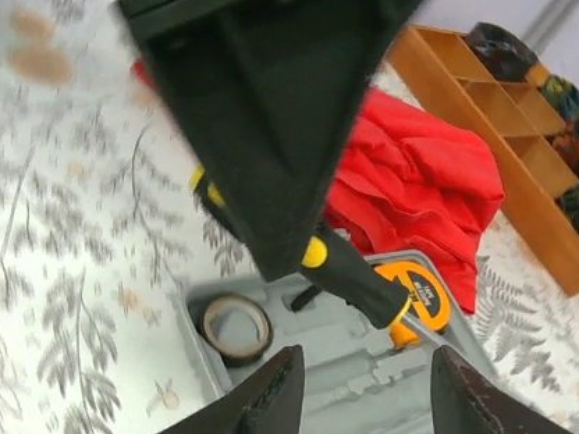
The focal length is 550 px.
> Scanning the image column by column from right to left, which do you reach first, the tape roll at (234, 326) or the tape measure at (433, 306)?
the tape measure
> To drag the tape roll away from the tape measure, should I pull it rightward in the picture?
no
